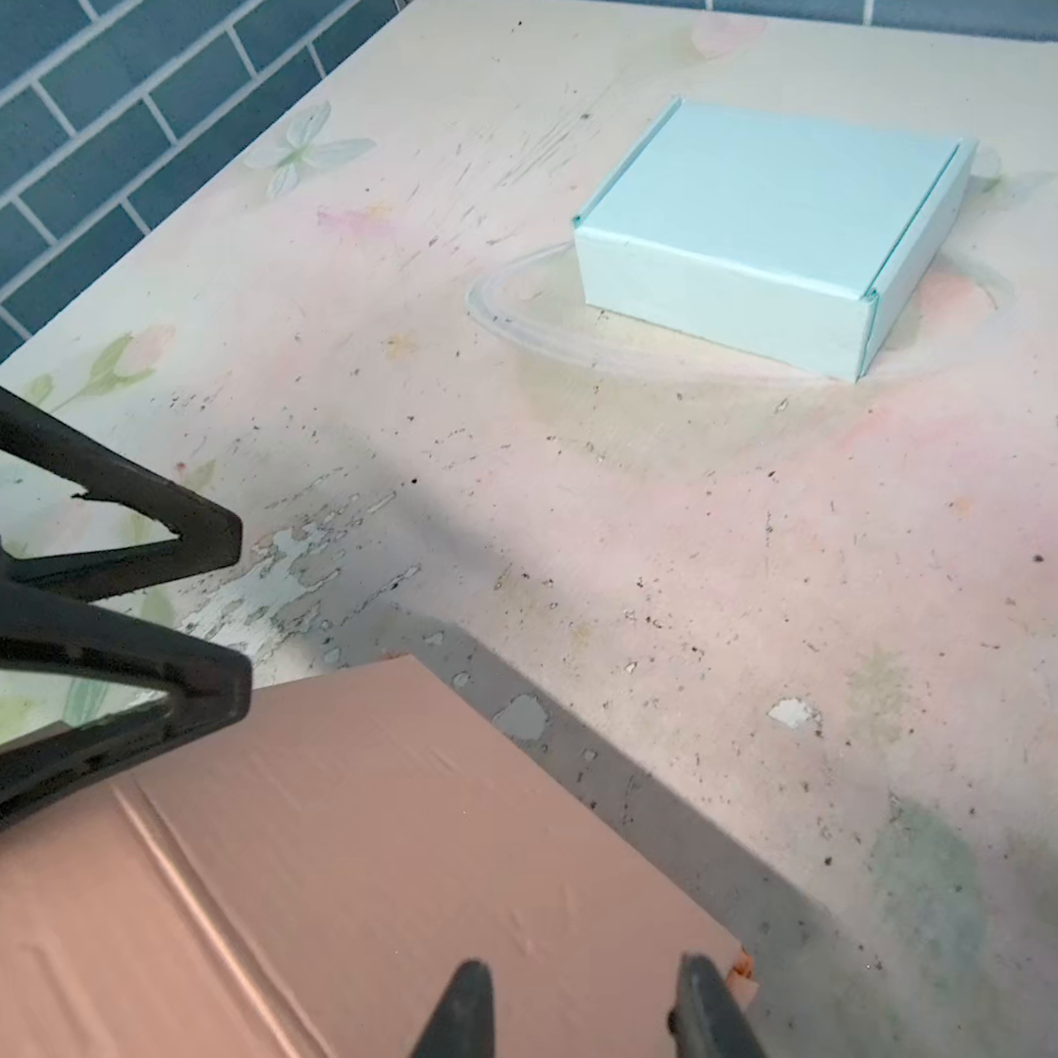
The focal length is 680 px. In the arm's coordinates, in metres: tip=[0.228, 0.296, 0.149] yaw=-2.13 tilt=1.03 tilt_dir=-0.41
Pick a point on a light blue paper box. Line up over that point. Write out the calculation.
Light blue paper box: at (760, 233)
Going straight down, the gripper lands at: (647, 1013)
Offset right in the picture ≈ 0.067 m
Offset up in the picture ≈ 0.281 m
Picture right, in the arm's axes = (cos(yaw), sin(yaw)) = (cos(-2.13), sin(-2.13)) = (-0.531, -0.848)
Picture up, in the arm's axes = (-sin(yaw), cos(yaw)) = (0.848, -0.531)
Move = offset right × picture right + offset up × picture up = 0.067 × (-0.531, -0.848) + 0.281 × (0.848, -0.531) = (0.203, -0.206) m
Goal = tip + move = (0.228, 0.296) + (0.203, -0.206) = (0.431, 0.090) m
Distance to move = √(0.203² + (-0.206)²) = 0.289 m
Lined up to begin with (within 0.02 m)? 0.289 ≥ 0.02, so no
